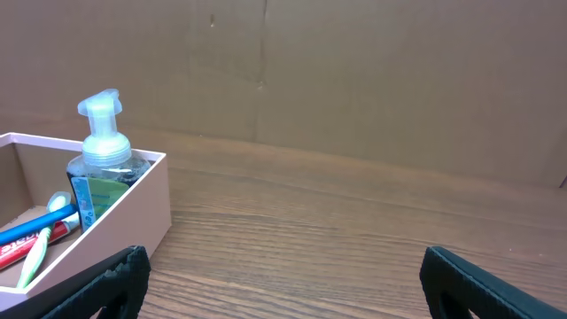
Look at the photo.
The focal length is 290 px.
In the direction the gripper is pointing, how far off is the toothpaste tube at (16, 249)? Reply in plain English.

Along the gripper's pointing direction, the toothpaste tube at (16, 249) lies ahead of the fingertips by 15.0 cm.

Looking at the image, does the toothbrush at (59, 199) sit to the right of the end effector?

No.

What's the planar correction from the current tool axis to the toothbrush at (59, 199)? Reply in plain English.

In the tool frame, pointing the fingers straight at the toothbrush at (59, 199) calls for a shift of 26.1 cm left and 11.2 cm down.

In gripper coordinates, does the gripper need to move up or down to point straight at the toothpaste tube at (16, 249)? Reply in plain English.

In the end effector's frame, pointing straight at the toothpaste tube at (16, 249) requires the gripper to move down.

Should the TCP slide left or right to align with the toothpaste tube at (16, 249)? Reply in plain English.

In this image, the toothpaste tube at (16, 249) sits on the gripper's left.

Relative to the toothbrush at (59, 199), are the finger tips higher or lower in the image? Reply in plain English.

The finger tips are lower in the image.

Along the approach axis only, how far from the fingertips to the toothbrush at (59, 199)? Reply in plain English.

Counting only the direction the gripper points, the toothbrush at (59, 199) is ahead of the jaw tips by 21.0 cm.

